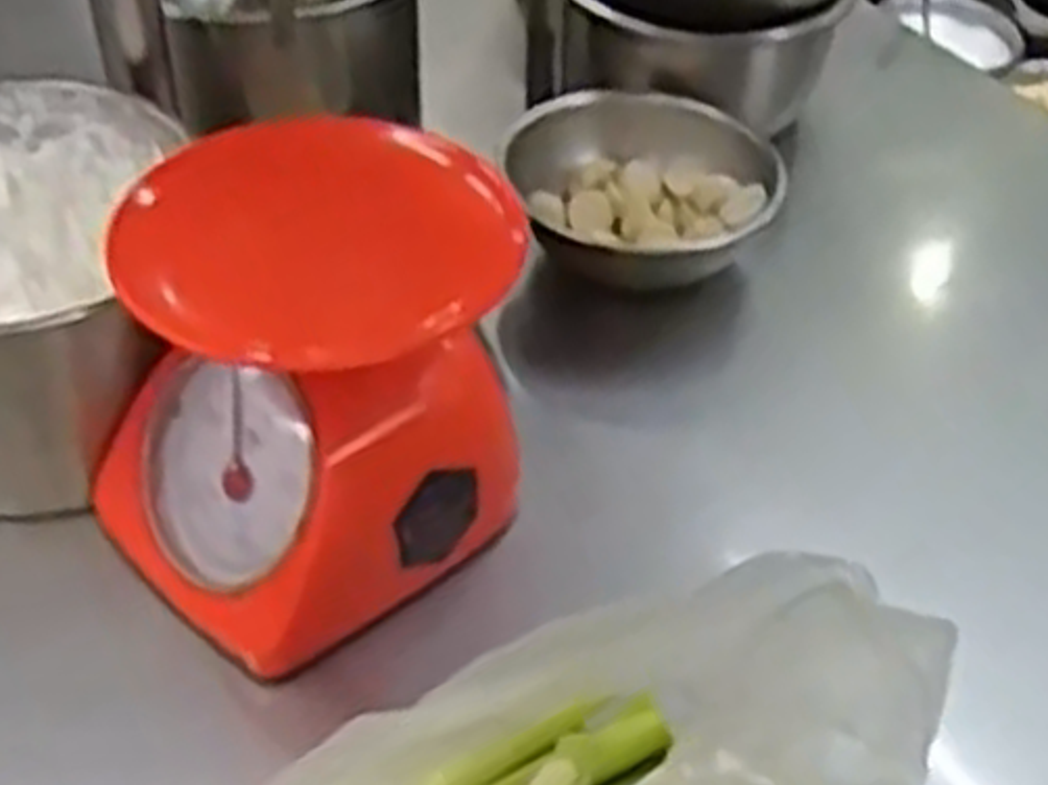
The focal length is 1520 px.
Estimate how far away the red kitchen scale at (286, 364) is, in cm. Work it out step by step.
Edges: (282, 119), (282, 679)
True size: about 24.4 cm
Size in pixels = 679 - 119 = 560 px
Distance = focal length * true size / size in pixels = 1520 * 24.4 / 560 = 66.2 cm
